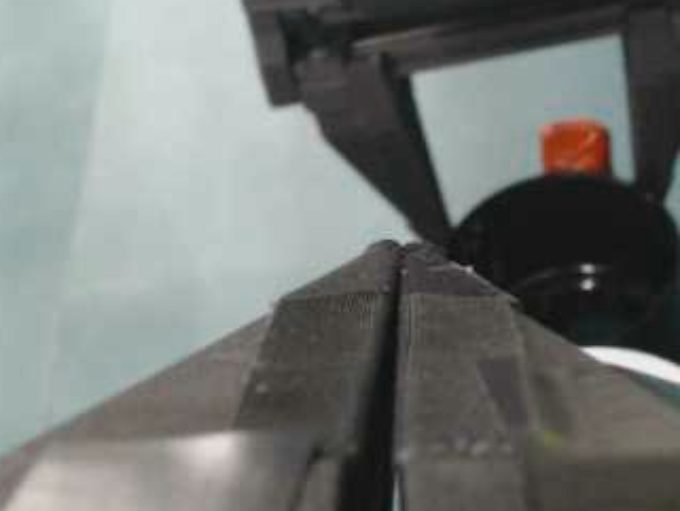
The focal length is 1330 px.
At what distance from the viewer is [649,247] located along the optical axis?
40.5 cm

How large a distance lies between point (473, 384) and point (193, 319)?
0.42 meters

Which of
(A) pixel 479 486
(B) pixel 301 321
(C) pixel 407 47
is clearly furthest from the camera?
(C) pixel 407 47

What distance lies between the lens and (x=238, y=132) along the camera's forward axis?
22.37 inches

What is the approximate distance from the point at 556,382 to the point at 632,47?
0.913 ft

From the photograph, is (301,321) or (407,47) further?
(407,47)

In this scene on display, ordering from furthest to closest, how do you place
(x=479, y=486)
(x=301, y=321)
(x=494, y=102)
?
(x=494, y=102)
(x=301, y=321)
(x=479, y=486)

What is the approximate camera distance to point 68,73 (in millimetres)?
634

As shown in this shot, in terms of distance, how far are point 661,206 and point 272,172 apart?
0.20m

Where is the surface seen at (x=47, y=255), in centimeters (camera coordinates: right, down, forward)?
(-11.7, 0.0, 54.5)

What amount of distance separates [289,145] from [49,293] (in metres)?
0.11

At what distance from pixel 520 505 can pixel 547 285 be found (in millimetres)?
373

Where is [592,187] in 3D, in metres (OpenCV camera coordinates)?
(0.078, -0.021, 0.408)

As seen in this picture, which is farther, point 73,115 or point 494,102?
point 73,115

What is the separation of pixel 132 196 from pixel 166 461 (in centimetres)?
49.5

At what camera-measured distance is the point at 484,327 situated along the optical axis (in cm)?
9.6

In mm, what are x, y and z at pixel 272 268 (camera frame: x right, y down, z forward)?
(-25, 5, 505)

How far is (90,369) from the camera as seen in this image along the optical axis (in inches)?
19.39

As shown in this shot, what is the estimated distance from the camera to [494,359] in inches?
3.49

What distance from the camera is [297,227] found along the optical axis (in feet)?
1.70

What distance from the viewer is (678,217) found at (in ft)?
1.54

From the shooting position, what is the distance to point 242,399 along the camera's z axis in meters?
0.08

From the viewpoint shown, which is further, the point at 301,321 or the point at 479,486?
the point at 301,321
